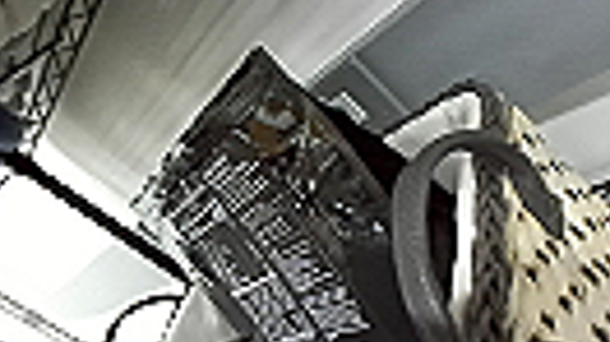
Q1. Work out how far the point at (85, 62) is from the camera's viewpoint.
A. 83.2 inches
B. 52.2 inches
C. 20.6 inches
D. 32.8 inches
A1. C

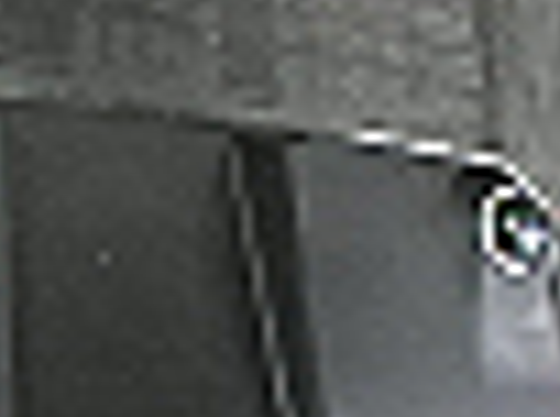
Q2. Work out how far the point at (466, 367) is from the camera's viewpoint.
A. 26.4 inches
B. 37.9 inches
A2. A

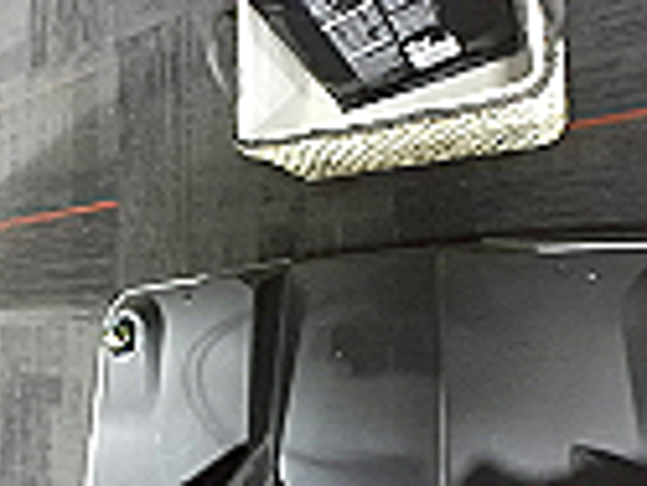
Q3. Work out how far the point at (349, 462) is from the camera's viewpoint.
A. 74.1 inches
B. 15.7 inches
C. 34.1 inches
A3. B

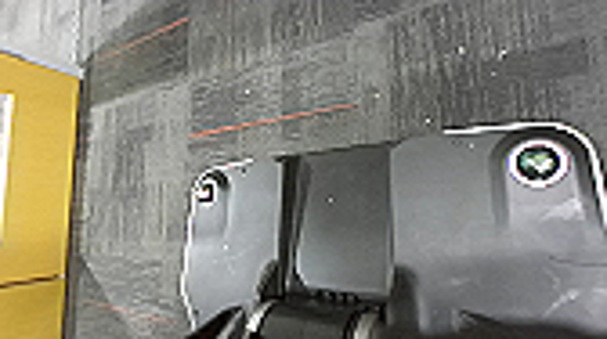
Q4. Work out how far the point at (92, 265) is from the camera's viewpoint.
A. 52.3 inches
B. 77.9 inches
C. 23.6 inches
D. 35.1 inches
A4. A

